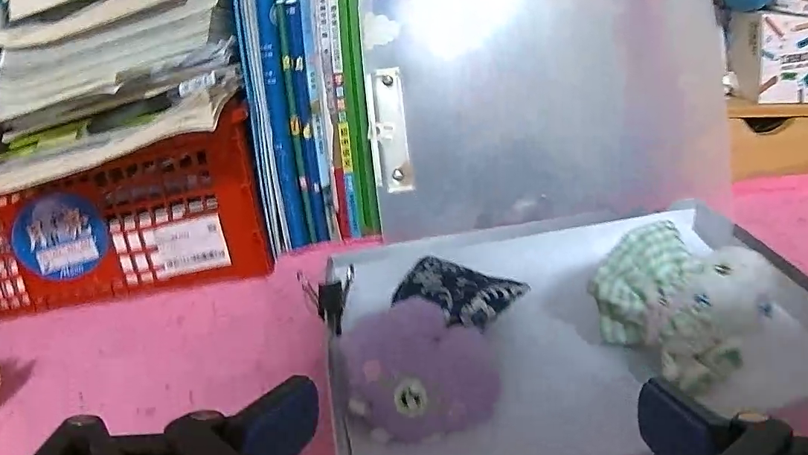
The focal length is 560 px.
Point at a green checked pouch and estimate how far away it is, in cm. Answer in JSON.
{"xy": [658, 300], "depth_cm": 28.8}
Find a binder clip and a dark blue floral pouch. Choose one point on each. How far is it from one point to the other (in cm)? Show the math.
Binder clip: pixel (329, 294), depth ≈ 32.6 cm
Dark blue floral pouch: pixel (460, 290), depth ≈ 33.1 cm
Offset across the image ≈ 7.9 cm
Depth offset = 33.1 - 32.6 = 0.5 cm
Distance = √(offset across the image² + depth offset²) = √(7.9² + 0.5²) = 7.9 cm
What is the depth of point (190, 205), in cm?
39.4
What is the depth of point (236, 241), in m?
0.41
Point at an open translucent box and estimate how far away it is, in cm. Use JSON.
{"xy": [764, 263], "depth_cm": 33.7}
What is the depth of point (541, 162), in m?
0.45
